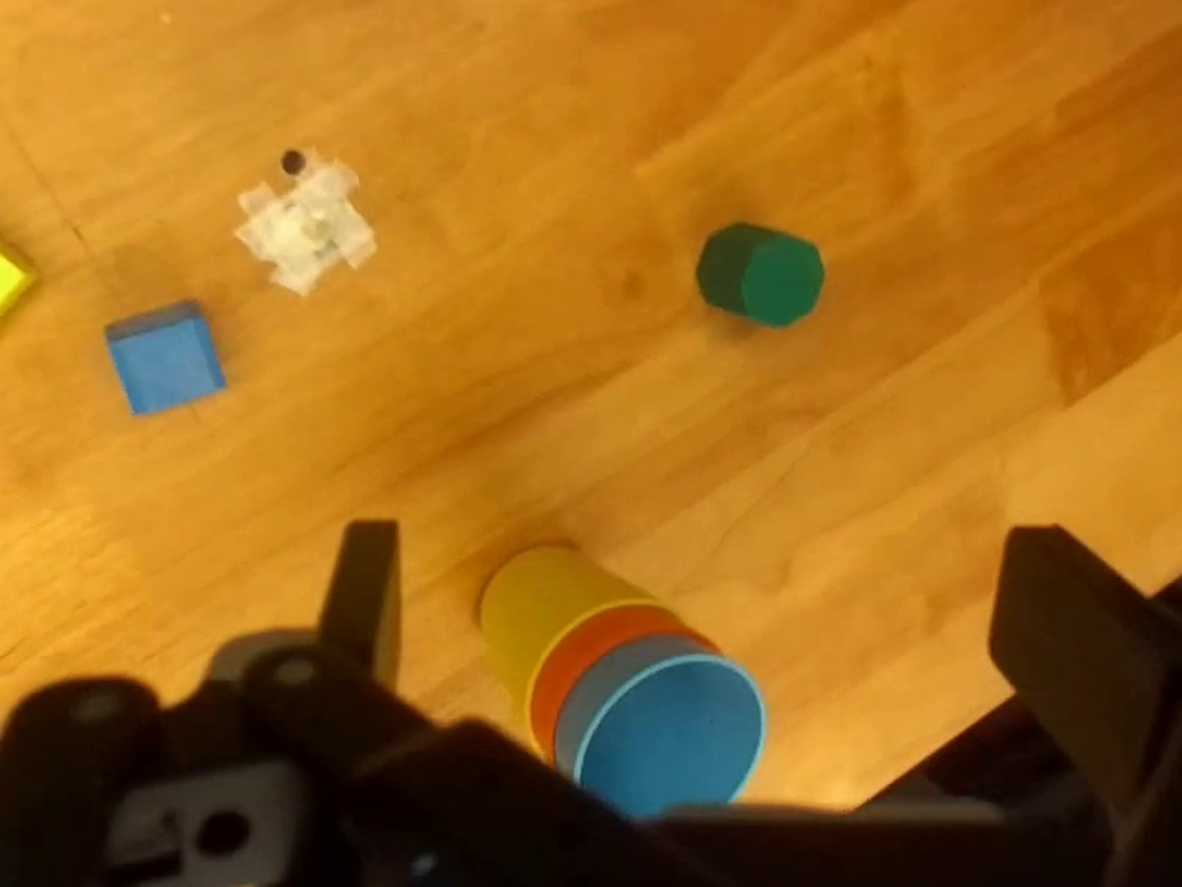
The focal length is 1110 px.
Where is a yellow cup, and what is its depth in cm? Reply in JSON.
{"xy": [550, 590], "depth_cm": 43.3}
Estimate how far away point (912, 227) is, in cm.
51.3
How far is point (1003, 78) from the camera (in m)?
0.506
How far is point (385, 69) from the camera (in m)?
0.413
